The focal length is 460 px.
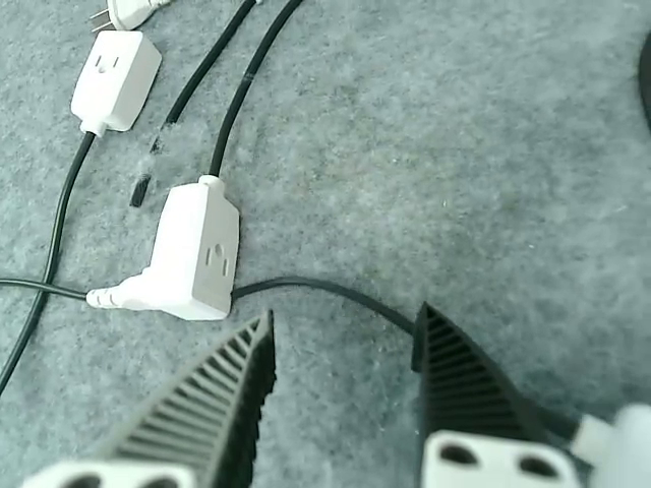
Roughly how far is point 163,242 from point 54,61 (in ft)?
0.622

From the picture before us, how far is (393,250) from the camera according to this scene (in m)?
0.174

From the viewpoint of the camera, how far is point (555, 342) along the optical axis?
5.77 inches

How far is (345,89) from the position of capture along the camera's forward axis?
0.209 meters

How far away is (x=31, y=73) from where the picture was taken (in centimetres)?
28.6

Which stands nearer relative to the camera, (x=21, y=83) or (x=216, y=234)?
(x=216, y=234)

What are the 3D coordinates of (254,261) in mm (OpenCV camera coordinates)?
(-29, 7, 190)

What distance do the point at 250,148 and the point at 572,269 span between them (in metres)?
0.141

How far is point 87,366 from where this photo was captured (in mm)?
196

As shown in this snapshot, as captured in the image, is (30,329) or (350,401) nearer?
(350,401)

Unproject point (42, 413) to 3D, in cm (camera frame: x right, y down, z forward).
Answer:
(-11.9, 7.1, 19.4)

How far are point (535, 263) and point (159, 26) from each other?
240mm

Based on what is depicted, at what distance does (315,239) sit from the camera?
0.185m

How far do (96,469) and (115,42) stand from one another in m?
0.229

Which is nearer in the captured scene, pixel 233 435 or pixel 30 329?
pixel 233 435

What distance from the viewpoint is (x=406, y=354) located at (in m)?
0.158

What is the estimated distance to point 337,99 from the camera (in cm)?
20.8

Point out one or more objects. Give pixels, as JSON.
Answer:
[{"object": "black cord", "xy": [327, 286]}]
